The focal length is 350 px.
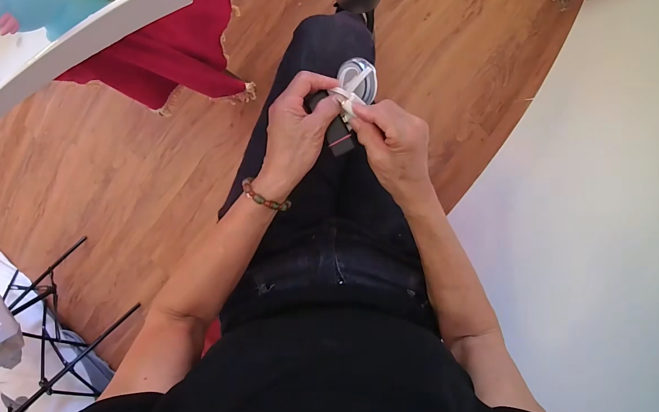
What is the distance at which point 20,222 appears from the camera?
0.995 metres

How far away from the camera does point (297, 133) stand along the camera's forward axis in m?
0.326

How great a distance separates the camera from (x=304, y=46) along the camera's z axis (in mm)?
402

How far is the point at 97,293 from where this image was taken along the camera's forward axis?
3.486 ft

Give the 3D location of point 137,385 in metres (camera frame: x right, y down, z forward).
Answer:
(-0.142, 0.146, 0.214)

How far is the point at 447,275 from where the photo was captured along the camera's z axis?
1.179 ft

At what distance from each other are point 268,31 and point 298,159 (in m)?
0.758

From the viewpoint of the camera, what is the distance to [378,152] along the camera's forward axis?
33.8 cm

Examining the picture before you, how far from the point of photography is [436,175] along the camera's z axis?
1.027m

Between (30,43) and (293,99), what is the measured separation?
0.892 feet

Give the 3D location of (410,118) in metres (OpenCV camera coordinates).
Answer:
(0.081, -0.083, 0.323)

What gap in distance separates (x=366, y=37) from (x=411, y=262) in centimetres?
32.4

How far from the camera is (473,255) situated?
720mm

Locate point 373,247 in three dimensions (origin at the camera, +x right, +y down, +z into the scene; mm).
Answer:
(55, 50, 418)

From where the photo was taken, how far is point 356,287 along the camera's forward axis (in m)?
0.379
